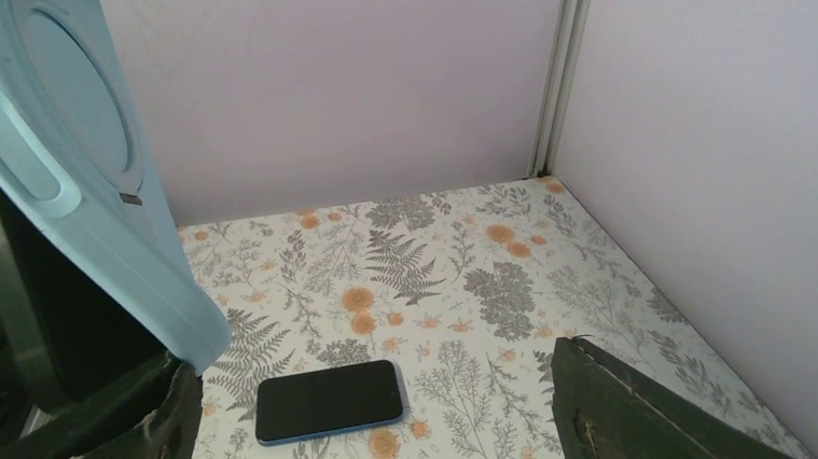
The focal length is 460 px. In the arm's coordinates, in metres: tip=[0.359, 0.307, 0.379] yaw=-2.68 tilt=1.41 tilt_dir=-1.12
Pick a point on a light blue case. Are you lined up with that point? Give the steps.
Light blue case: pixel (7, 16)
Spot straight below the gripper: below the image
Gap right in the image ≈ -0.078 m
Gap up in the image ≈ 0.039 m
Image right, in the arm's axes = (cos(yaw), sin(yaw)) = (cos(-2.68), sin(-2.68)) = (-0.895, -0.445)
Image up, in the arm's axes = (-sin(yaw), cos(yaw)) = (0.445, -0.895)
Move = gap right × image right + gap up × image up = -0.078 × (-0.895, -0.445) + 0.039 × (0.445, -0.895) = (0.087, 0.000) m
New position = tip + move = (0.359, 0.307) + (0.087, 0.000) = (0.446, 0.307) m
Length of the move = √(0.087² + 0.000²) = 0.087 m
Lined up (within 0.02 m)? 0.087 ≥ 0.02, so no
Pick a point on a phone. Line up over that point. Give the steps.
Phone: pixel (337, 400)
Spot straight below the gripper: below the image
Gap right in the image ≈ -0.038 m
Gap up in the image ≈ 0.214 m
Image right, in the arm's axes = (cos(yaw), sin(yaw)) = (cos(-2.68), sin(-2.68)) = (-0.895, -0.445)
Image up, in the arm's axes = (-sin(yaw), cos(yaw)) = (0.445, -0.895)
Move = gap right × image right + gap up × image up = -0.038 × (-0.895, -0.445) + 0.214 × (0.445, -0.895) = (0.129, -0.175) m
New position = tip + move = (0.359, 0.307) + (0.129, -0.175) = (0.488, 0.132) m
Length of the move = √(0.129² + (-0.175)²) = 0.217 m
Lined up to begin with (within 0.02 m)? 0.217 ≥ 0.02, so no
